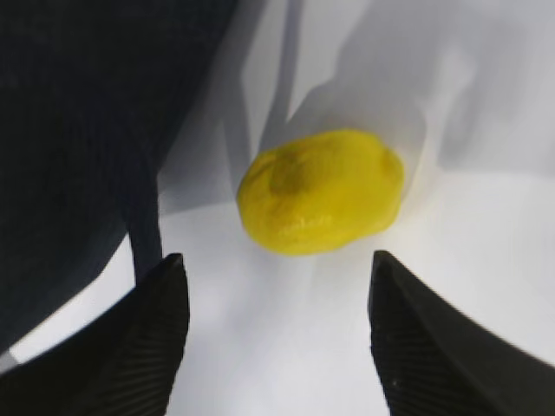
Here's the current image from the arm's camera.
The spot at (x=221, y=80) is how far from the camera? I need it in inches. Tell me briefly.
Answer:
9.0 inches.
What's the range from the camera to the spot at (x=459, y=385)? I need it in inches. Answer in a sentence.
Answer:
Its depth is about 2.5 inches.
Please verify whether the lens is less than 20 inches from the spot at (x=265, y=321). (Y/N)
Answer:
Y
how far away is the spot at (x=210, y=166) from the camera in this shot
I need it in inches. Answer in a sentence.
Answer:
Its depth is about 9.5 inches.
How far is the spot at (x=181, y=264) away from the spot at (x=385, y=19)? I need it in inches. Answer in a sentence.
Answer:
It's about 5.1 inches.
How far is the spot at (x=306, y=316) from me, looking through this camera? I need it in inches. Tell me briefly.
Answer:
8.2 inches from the camera.
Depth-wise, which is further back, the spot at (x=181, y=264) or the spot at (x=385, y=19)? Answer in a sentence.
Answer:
The spot at (x=385, y=19) is more distant.
